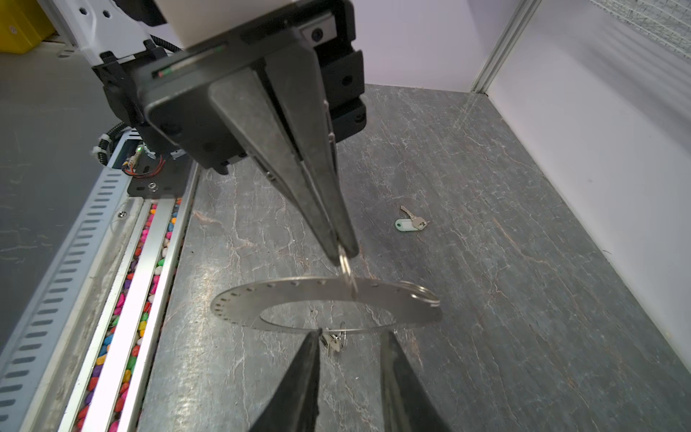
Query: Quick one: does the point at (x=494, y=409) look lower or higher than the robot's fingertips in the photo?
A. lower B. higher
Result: A
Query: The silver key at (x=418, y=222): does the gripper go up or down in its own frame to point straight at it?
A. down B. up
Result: A
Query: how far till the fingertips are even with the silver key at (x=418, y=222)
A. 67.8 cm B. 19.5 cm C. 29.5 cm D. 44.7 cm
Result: C
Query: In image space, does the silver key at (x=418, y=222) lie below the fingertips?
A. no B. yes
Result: A
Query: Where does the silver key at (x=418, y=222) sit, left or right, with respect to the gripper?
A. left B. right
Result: B
